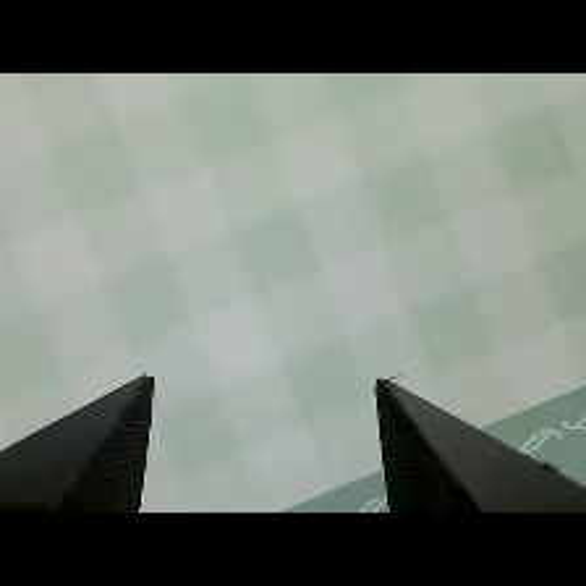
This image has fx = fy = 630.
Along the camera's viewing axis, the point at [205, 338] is 35.0 cm out.
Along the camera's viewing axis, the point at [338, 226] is 35.4 cm out.
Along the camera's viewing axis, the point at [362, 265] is 35.5 cm out.
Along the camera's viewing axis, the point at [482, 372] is 35.9 cm out.
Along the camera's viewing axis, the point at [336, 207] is 35.4 cm out.
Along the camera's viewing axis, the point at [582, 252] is 36.1 cm out.
